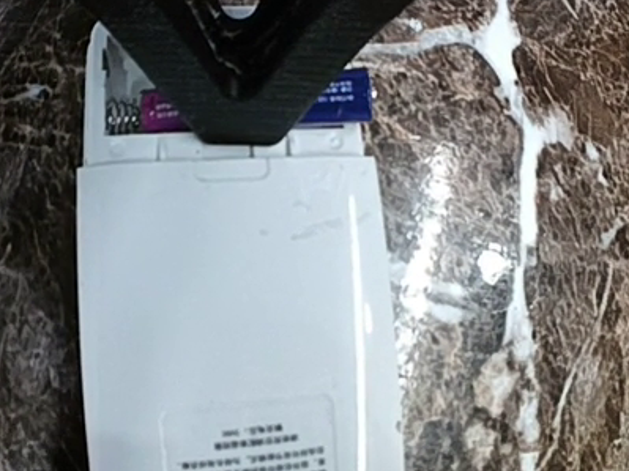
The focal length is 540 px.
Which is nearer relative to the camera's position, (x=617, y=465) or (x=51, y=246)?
(x=51, y=246)

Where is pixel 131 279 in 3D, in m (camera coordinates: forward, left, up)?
(0.085, 0.030, -0.007)

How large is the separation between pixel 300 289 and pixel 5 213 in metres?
0.061

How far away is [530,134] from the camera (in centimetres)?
12.8

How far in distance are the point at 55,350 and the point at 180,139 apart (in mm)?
48

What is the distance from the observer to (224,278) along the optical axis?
88 millimetres

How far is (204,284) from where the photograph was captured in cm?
8.7

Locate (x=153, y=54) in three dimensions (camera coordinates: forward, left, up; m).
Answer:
(0.069, 0.022, 0.025)

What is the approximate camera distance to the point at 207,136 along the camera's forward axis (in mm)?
90

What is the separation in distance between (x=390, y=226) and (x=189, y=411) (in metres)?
0.057

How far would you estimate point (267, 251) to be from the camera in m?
0.091

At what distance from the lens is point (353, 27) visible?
66 mm

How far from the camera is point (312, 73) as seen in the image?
0.248ft

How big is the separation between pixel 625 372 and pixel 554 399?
26 millimetres

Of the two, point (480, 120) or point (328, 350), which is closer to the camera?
point (328, 350)

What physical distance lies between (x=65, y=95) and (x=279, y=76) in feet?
0.180

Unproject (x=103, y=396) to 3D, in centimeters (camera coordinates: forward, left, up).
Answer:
(8.1, 3.4, -2.7)

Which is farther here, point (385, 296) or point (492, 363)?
point (492, 363)

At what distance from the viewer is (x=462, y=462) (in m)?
0.111

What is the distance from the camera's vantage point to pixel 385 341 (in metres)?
0.093
